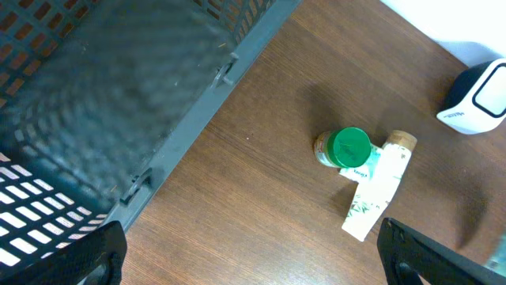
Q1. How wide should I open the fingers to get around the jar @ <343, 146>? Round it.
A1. Approximately 6 centimetres.

